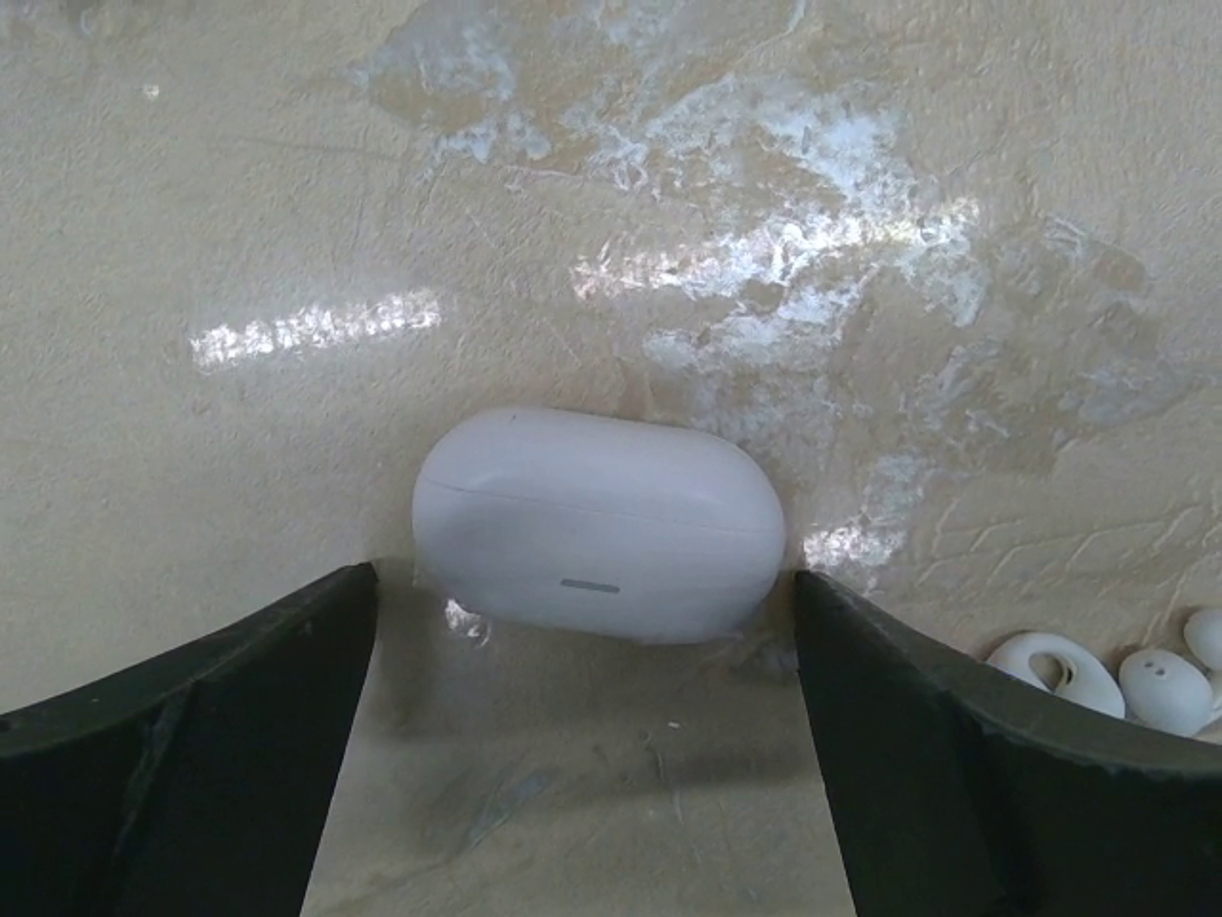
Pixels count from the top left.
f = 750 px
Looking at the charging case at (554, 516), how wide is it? 38 mm
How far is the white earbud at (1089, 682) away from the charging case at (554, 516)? 112 mm
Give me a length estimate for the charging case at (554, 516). 65 mm
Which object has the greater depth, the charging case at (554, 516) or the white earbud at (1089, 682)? The white earbud
